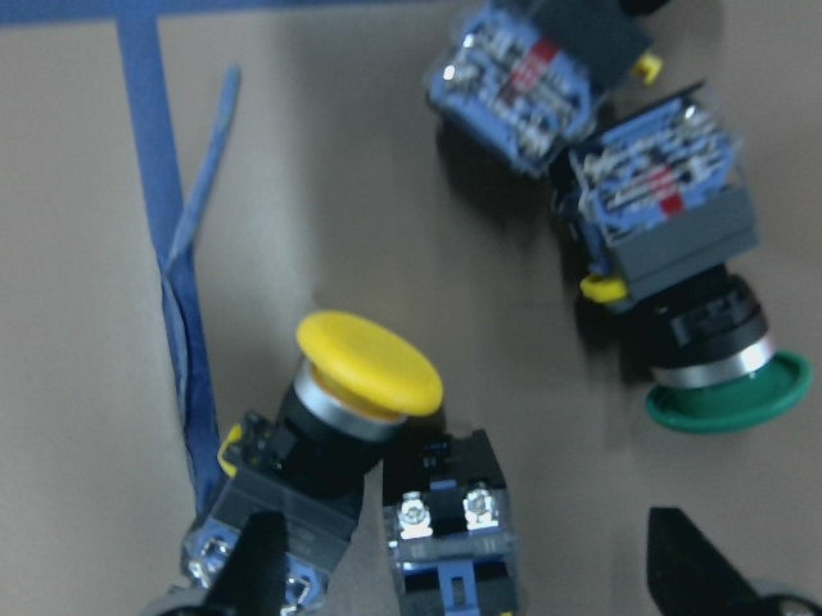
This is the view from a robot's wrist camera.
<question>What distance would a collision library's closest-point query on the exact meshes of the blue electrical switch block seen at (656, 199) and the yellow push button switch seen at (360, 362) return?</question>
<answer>42 millimeters</answer>
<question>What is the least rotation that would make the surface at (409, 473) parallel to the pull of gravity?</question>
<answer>0 degrees</answer>
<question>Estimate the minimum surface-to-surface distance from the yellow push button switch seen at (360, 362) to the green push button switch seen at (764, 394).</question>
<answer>55 millimeters</answer>
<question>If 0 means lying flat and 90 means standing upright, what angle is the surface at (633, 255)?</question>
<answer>3 degrees</answer>
